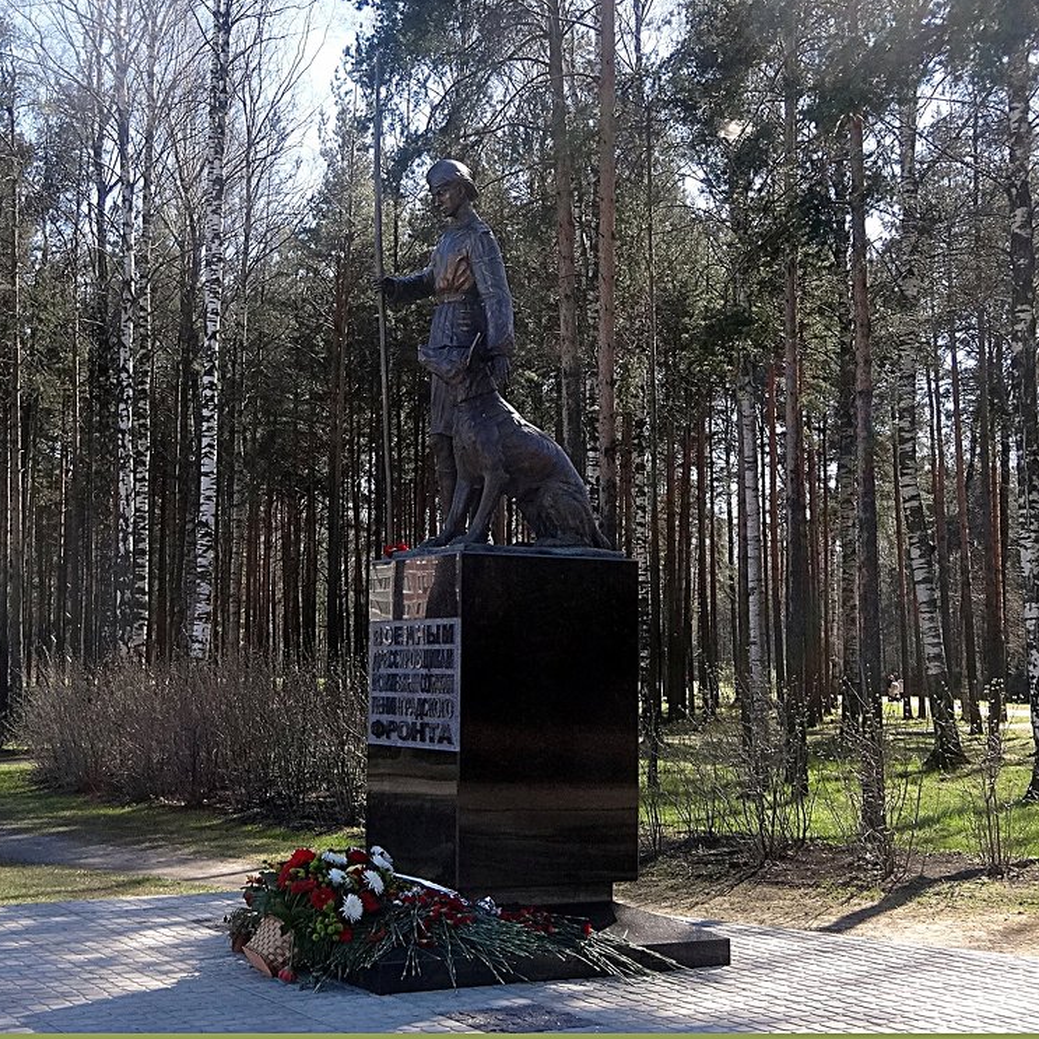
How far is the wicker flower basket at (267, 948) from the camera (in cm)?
753.1
